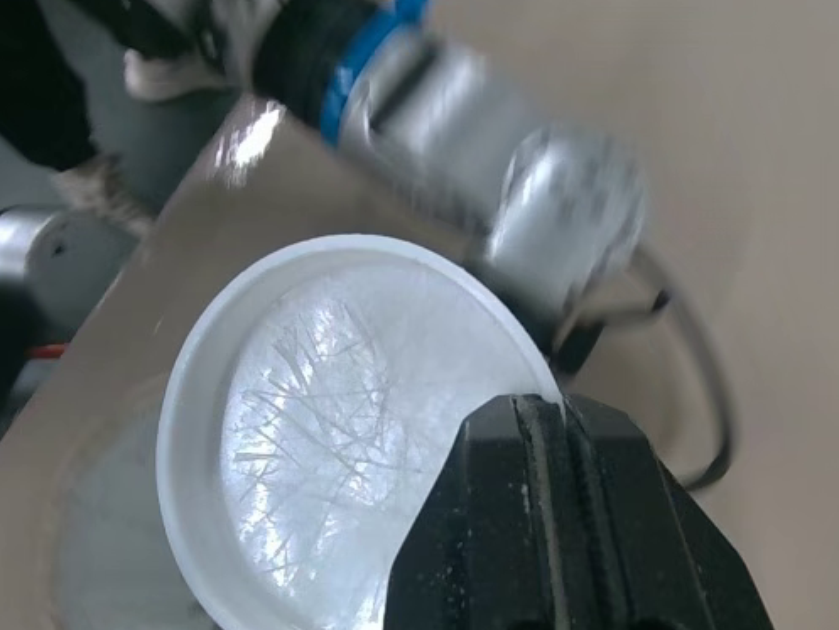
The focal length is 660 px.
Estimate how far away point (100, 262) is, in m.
0.390
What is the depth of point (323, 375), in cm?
11.9
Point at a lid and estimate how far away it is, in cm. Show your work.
Position in the image: (331, 436)
Opposite edges: (210, 615), (447, 260)
Size in pixels = √((447 − 210)² + (615 − 260)²) = 427 px
Actual size ≈ 7.2 cm
Depth = focal length × actual size ÷ size in pixels = 660 × 7.2 ÷ 427 = 11.1 cm
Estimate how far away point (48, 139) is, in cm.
91.6
